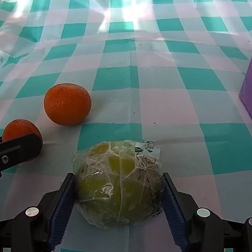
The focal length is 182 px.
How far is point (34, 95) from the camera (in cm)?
22.1
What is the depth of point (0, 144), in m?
0.104
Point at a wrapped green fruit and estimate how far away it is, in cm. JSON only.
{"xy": [118, 190], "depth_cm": 9.2}
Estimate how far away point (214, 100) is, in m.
0.186
